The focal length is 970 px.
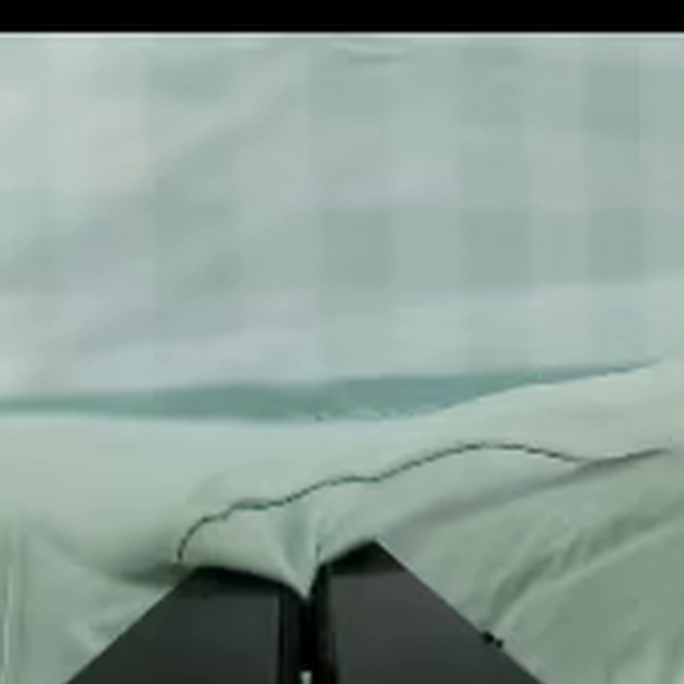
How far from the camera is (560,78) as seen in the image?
49.5 cm

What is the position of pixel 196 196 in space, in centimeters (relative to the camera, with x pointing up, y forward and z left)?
(6.1, 41.1, 6.1)

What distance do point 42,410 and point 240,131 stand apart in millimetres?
145

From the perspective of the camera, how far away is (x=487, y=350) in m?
0.47

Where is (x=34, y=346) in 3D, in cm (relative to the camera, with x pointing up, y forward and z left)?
(-0.2, 37.9, 12.1)

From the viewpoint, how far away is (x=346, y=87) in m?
0.45

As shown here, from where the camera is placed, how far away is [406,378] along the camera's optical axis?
44.9 centimetres

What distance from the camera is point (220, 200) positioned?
416 mm

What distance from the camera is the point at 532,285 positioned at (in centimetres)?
48.0

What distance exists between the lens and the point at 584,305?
0.49m

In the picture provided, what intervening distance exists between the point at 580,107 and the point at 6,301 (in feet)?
0.98

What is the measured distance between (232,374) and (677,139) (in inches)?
10.97

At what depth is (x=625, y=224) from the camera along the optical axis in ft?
1.67

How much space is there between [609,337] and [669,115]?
0.412ft

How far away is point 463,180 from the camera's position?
0.47 m

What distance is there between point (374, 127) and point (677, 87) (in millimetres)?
185

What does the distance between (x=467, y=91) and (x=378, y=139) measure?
5.5 cm

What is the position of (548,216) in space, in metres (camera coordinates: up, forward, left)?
(0.062, 0.487, -0.102)
